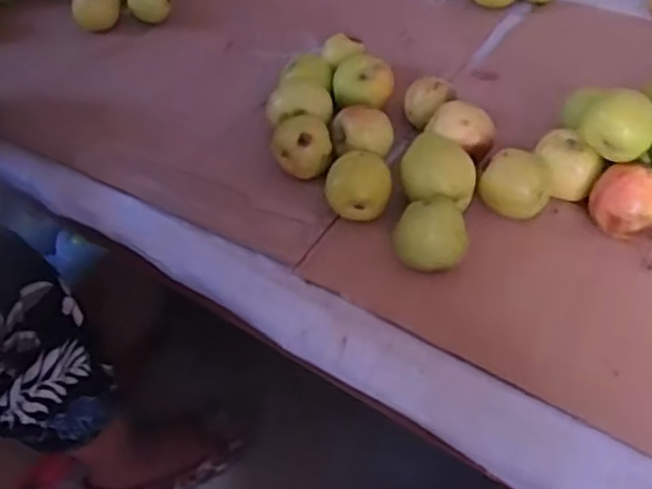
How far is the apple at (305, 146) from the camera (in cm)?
69.2
